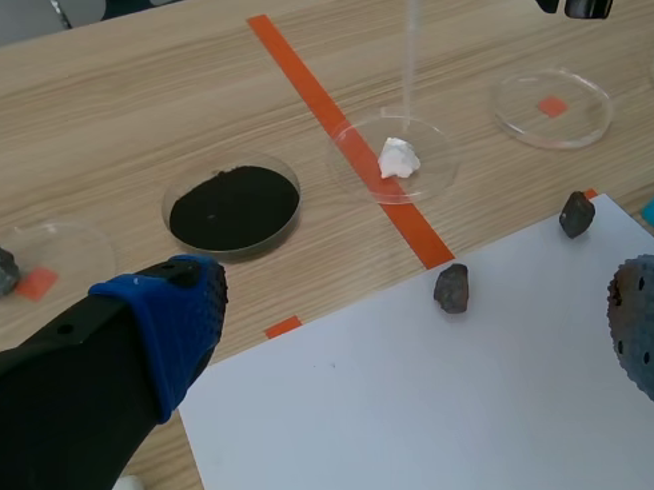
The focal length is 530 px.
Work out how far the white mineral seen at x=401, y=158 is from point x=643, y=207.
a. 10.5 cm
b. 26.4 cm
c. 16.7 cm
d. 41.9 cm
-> c.
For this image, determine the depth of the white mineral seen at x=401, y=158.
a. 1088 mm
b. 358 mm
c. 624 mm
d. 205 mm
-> b.
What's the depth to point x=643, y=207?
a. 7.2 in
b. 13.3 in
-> b.
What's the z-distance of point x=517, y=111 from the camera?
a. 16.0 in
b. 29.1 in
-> a.
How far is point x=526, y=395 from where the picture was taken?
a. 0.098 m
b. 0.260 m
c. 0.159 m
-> b.
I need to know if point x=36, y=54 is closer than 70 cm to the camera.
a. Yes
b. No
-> a.
